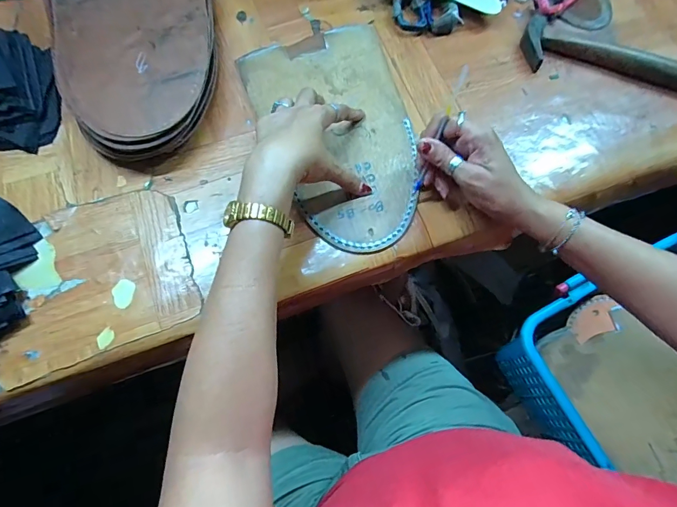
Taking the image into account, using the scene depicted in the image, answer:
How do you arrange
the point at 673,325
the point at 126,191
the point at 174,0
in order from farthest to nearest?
the point at 174,0
the point at 126,191
the point at 673,325

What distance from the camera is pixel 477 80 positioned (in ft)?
1.585

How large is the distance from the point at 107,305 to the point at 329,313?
325 mm

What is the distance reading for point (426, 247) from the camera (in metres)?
0.401

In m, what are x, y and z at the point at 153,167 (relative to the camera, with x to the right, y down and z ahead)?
(-0.203, -0.094, 0.427)

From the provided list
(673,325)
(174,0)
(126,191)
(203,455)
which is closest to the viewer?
(203,455)

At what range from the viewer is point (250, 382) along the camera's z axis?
280 mm

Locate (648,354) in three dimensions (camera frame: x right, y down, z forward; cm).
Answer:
(38.2, 12.5, 47.9)

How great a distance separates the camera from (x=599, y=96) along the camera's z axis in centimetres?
46.4

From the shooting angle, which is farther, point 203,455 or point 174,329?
point 174,329

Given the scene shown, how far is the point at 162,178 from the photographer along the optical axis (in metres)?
0.423

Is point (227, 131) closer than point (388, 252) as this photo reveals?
No

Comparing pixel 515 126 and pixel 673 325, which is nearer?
pixel 673 325

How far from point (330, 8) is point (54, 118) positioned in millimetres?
368

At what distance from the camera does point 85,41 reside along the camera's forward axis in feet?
1.397

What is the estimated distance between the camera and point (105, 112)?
15.51 inches

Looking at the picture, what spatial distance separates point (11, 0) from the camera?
1.687ft

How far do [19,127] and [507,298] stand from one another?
84.0cm

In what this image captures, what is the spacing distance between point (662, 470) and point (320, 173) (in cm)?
51.8

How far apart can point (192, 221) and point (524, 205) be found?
325 millimetres

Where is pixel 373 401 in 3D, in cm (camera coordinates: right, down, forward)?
(4.8, 20.2, 53.3)

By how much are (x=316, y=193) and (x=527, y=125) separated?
258mm

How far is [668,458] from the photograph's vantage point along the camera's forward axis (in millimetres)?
451
